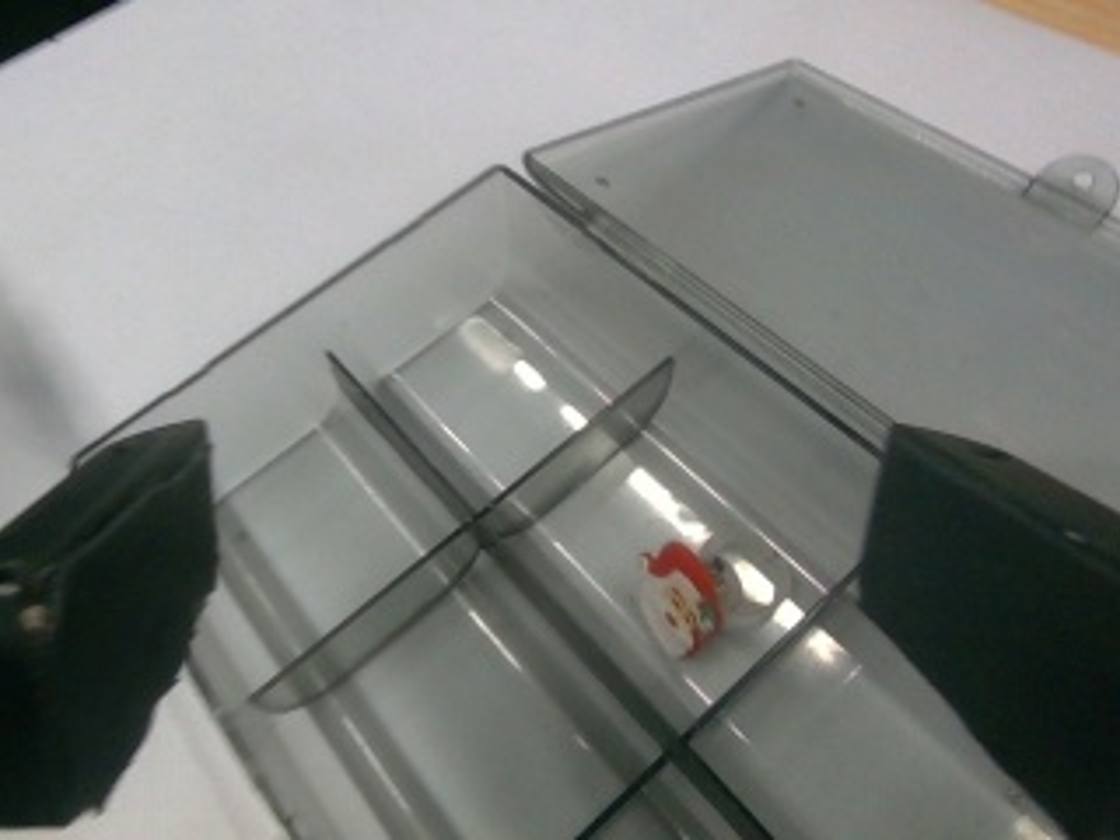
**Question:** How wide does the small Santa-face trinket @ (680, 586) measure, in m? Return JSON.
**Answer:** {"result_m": 0.017}

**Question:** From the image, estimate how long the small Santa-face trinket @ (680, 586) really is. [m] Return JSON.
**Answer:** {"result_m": 0.024}

